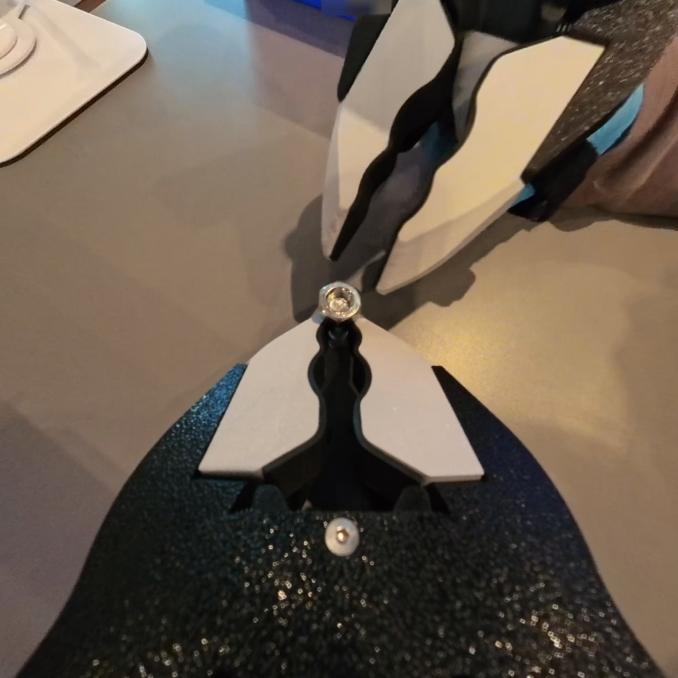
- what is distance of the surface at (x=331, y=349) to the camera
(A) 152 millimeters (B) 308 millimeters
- (A) 152 millimeters
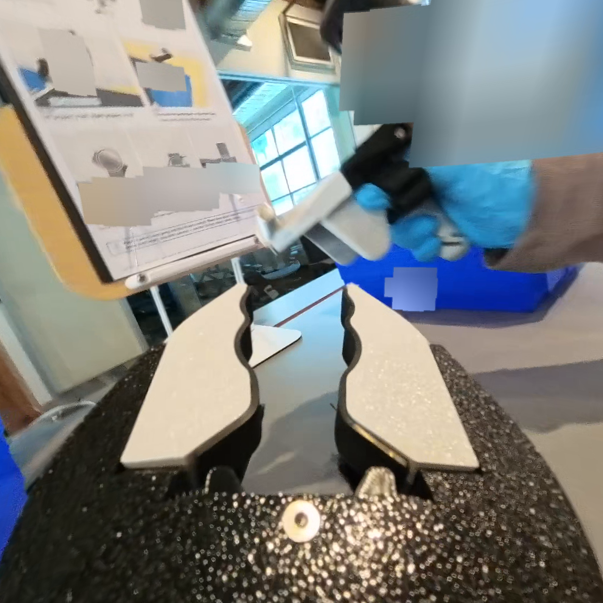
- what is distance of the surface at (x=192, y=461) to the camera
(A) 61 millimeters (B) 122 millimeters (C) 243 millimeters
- (A) 61 millimeters
